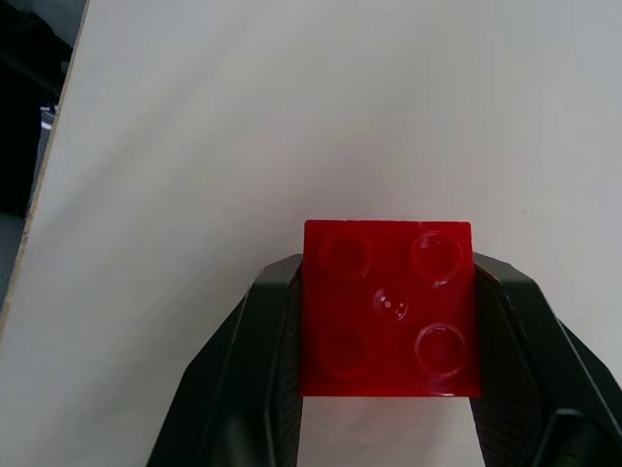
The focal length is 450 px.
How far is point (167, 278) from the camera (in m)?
0.110
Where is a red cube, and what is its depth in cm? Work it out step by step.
Pixel: (387, 307)
Opposite edges: (390, 396), (392, 221)
Span in the image = √((392 - 390)² + (396 - 221)²) = 175 px
Actual span ≈ 3.1 cm
Depth = focal length × actual span / span in the image = 450 × 3.1 / 175 = 8.0 cm
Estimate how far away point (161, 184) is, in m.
0.120
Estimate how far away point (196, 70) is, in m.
0.132
